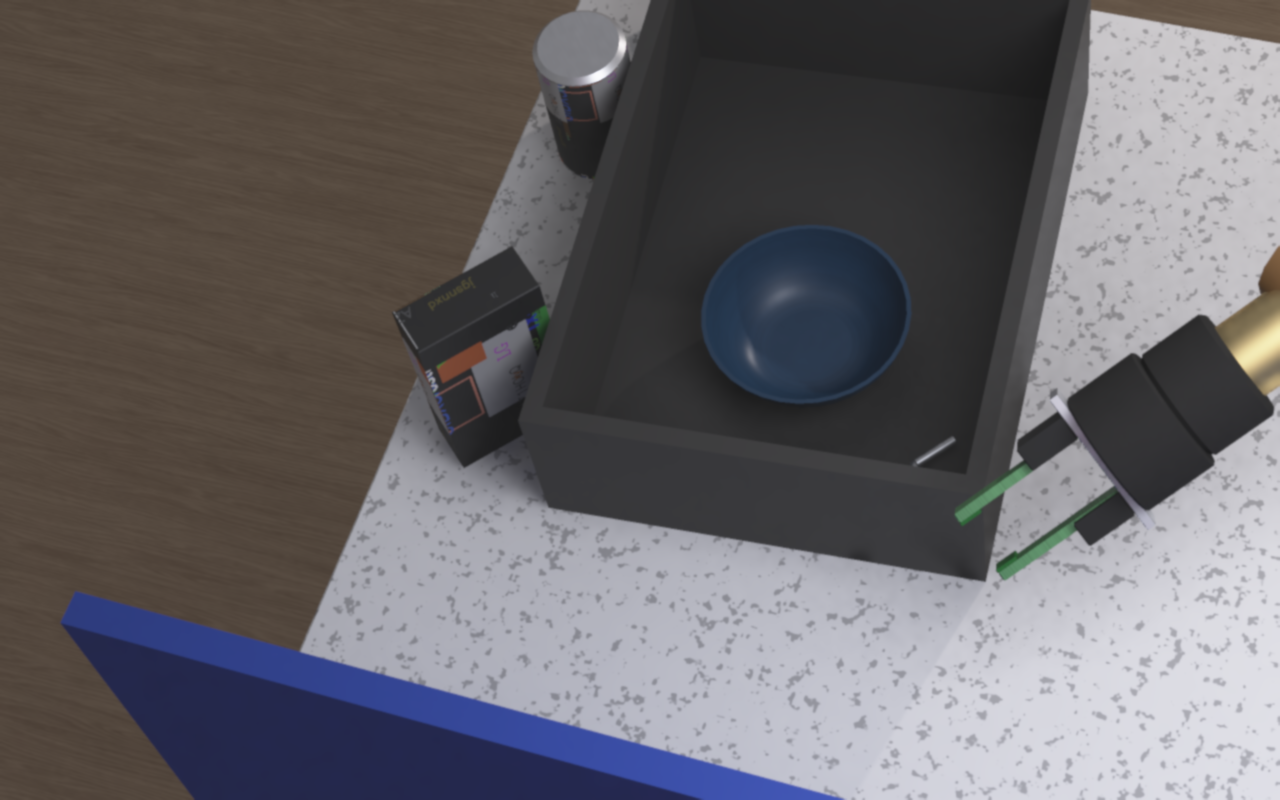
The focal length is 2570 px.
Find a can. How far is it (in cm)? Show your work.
Pixel: (581, 83)
Edges: (569, 12), (604, 144)
Size in the image = sqrt((604 - 569)**2 + (144 - 12)**2) = 137 px
Physical size ~ 9.8 cm
Depth = focal length * physical size / size in the image = 2570 * 9.8 / 137 = 183.8 cm
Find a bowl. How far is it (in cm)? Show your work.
Pixel: (806, 315)
Edges: (737, 384), (876, 245)
Size in the image = sqrt((876 - 737)**2 + (384 - 245)**2) = 197 px
Physical size ~ 13.7 cm
Depth = focal length * physical size / size in the image = 2570 * 13.7 / 197 = 178.7 cm
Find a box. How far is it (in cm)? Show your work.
Pixel: (477, 351)
Edges: (424, 392), (548, 323)
Size in the image = sqrt((548 - 424)**2 + (392 - 323)**2) = 142 px
Physical size ~ 9.3 cm
Depth = focal length * physical size / size in the image = 2570 * 9.3 / 142 = 168.3 cm
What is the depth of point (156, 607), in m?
2.660
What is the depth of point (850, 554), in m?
1.693
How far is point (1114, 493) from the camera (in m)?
1.508
